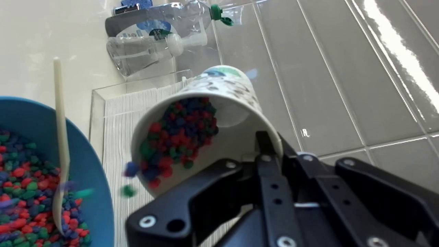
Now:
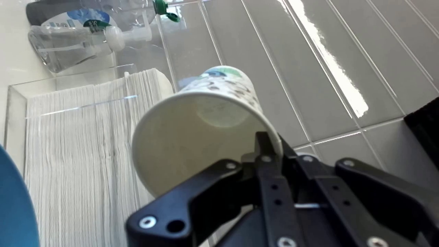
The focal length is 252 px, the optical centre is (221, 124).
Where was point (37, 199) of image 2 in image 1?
[111, 184]
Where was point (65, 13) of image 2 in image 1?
[135, 25]
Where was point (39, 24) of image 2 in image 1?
[114, 35]
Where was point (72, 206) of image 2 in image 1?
[138, 192]
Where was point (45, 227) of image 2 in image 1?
[117, 207]
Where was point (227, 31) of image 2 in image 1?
[280, 32]
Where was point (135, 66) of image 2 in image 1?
[191, 71]
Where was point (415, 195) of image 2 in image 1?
on the gripper
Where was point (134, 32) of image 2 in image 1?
[192, 38]
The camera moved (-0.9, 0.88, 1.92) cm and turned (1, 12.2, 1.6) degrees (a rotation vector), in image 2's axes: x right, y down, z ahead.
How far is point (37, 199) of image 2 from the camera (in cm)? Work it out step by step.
Same point in image 1: (111, 184)
Lens distortion: small
With the camera's turn undone = (111, 184) rotated by (-1, -12.2, -1.6) degrees = (41, 201)
Shift in x = 41 − 37 = 4 px, too small to triangulate
Depth by eye ≈ 27.9 cm
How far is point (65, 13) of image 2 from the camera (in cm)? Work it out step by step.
Same point in image 1: (135, 25)
Lens distortion: small
With the camera's turn undone = (135, 25) rotated by (-1, -12.2, -1.6) degrees = (67, 23)
Shift in y = 23 − 13 = 10 px
Pixels from centre = 23 − 124 = -101 px
Depth = (focal length × move down − pixels from centre × move ahead) / shift = (252 × 0.88 − (-101) × 1.92) / 10 = (221.76 − (-193.92)) / 10 = 415.68 / 10 = 41.6 cm
